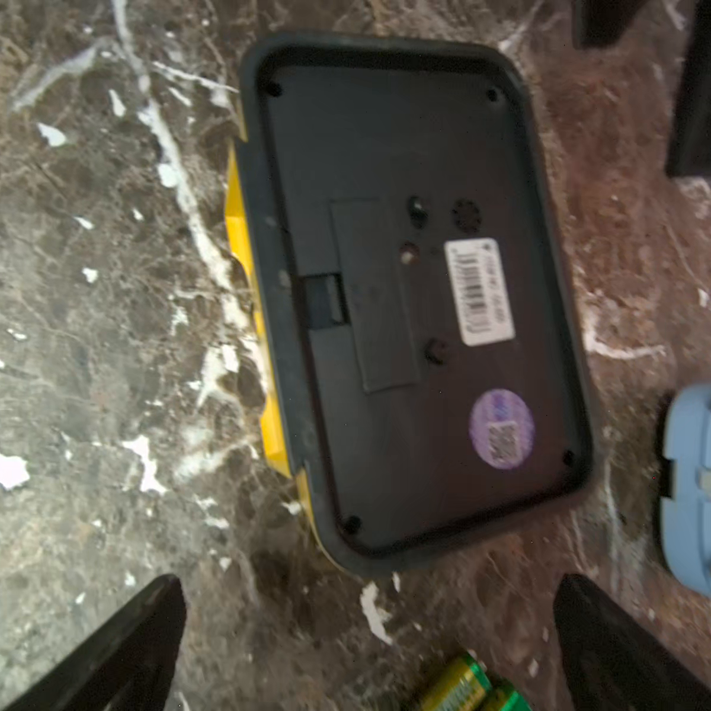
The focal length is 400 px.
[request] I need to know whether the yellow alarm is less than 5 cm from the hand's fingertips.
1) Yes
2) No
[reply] 2
